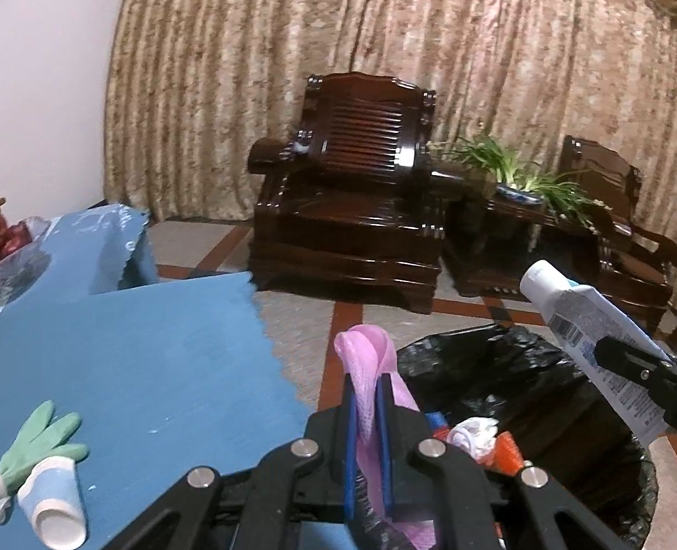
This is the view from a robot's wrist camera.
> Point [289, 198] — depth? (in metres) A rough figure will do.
Point [289, 198] has a depth from the camera of 1.37m.
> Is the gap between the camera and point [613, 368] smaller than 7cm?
No
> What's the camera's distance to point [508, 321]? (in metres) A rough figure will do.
The camera sees point [508, 321] at a depth of 1.37m.
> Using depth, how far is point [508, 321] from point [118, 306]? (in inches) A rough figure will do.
The segment joining point [508, 321] and point [118, 306] has a length of 58in.
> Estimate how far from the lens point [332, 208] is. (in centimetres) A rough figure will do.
From the lens, point [332, 208] is about 138cm away.
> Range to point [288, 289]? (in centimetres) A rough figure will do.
Point [288, 289] lies at roughly 143cm from the camera.
